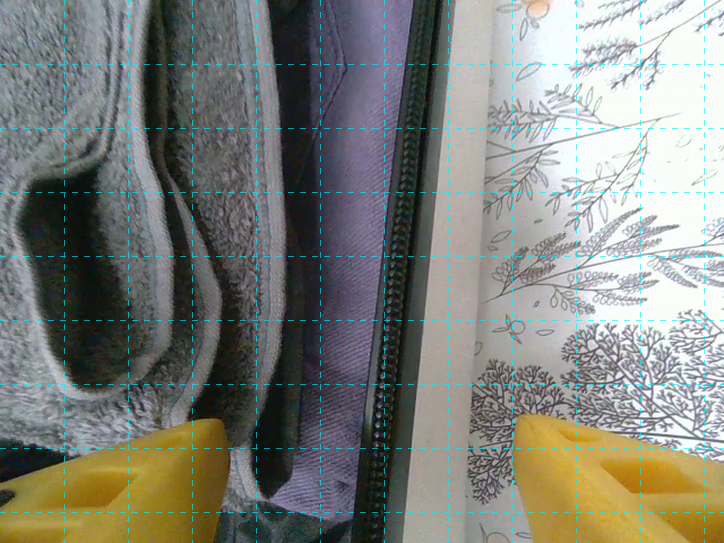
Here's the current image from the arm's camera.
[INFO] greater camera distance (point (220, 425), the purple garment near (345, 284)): purple garment near (345, 284)
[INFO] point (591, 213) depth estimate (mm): 178
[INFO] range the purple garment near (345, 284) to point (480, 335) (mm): 87
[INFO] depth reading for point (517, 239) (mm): 190
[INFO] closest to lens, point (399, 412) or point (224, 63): point (399, 412)
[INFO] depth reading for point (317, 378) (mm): 132
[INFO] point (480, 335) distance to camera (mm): 192
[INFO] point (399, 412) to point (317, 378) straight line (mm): 47
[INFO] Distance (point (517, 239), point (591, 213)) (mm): 30
